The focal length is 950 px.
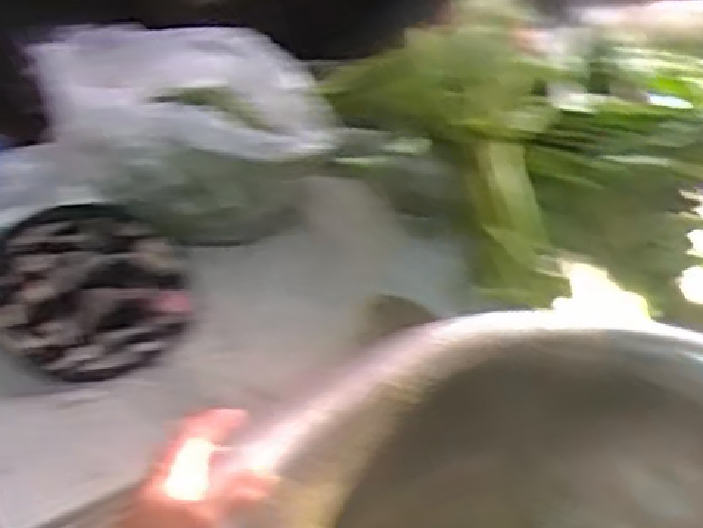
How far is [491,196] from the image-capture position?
3.445 feet

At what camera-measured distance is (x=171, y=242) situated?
40.10 inches

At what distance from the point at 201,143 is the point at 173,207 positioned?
79 millimetres

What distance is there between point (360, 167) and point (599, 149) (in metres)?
0.287

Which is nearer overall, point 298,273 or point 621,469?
point 621,469

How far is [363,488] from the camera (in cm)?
70.2

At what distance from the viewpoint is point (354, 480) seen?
2.271ft

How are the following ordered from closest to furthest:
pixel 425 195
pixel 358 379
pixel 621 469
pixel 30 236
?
1. pixel 358 379
2. pixel 621 469
3. pixel 30 236
4. pixel 425 195

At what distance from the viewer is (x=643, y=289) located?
3.073 feet

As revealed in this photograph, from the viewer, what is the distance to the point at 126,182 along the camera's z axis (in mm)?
1059

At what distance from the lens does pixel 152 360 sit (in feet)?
3.035

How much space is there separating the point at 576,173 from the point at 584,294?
0.673 ft

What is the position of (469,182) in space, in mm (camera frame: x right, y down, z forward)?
(129, -89, 1036)

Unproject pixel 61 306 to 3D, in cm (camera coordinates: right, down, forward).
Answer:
(-28.1, 4.1, 93.2)

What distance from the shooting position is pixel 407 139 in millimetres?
990

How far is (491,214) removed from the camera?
1.074 metres

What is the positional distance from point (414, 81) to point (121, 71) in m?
0.424

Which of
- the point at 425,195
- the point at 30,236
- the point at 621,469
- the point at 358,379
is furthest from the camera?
the point at 425,195

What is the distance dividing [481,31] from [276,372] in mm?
505

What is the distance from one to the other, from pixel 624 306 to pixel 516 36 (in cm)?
38.7

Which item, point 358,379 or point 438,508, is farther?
point 438,508

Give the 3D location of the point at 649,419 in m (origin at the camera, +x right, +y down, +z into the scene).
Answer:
(0.228, 0.119, 0.722)

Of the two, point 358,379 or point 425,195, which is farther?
point 425,195
